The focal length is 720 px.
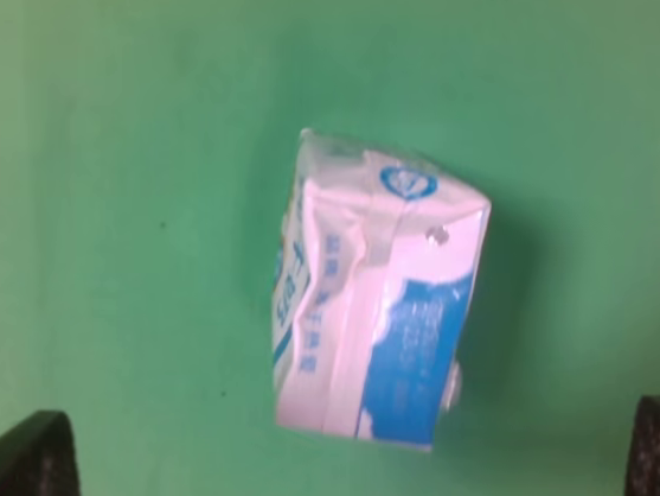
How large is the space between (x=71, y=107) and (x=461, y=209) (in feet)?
0.524

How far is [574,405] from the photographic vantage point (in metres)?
0.293

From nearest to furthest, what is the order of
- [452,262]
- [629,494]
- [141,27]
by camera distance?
[629,494] < [452,262] < [141,27]

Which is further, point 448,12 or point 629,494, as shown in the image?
point 448,12

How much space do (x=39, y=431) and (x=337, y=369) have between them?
0.078 m

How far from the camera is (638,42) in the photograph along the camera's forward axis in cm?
26.6

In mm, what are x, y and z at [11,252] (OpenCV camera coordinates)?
(-118, 2, 269)

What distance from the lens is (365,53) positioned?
0.858 ft

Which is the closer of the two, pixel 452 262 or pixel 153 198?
pixel 452 262

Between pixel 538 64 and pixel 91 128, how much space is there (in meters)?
0.163

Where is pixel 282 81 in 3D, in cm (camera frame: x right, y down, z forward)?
(-1.7, -6.0, 26.2)

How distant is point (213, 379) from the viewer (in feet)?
0.929

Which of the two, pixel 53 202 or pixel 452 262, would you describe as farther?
pixel 53 202

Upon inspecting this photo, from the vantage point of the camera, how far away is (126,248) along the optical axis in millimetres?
271

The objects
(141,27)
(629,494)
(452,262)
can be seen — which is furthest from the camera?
(141,27)

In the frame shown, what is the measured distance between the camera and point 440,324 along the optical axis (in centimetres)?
17.2

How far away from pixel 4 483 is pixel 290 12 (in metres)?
0.199

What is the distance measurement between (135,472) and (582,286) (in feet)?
0.627

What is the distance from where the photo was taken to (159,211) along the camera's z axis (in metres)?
0.269

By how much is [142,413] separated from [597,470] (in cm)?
18.6

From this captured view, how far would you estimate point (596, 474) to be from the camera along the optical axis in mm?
299

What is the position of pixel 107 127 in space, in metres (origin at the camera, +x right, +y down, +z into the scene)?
(-0.080, -0.043, 0.262)

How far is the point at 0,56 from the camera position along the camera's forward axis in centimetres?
25.5
